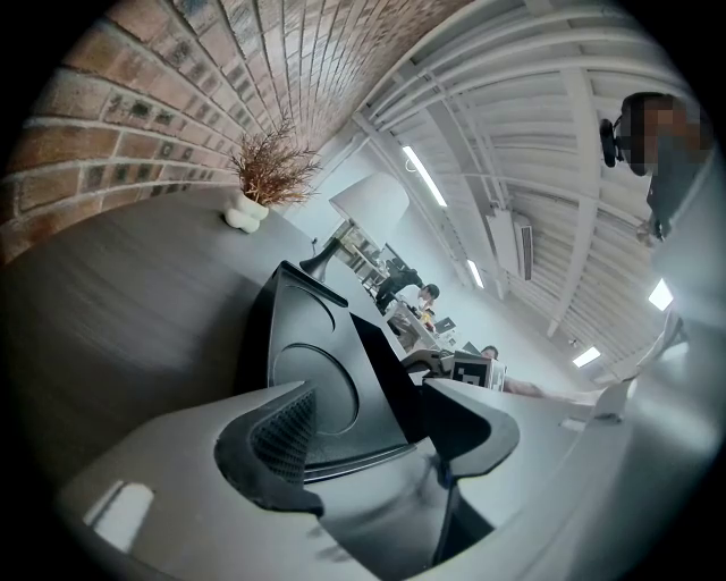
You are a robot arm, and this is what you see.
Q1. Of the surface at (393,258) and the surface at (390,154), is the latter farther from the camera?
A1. Nope

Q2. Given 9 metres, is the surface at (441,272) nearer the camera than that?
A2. Yep

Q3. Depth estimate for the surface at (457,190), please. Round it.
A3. It's 2.5 metres away.

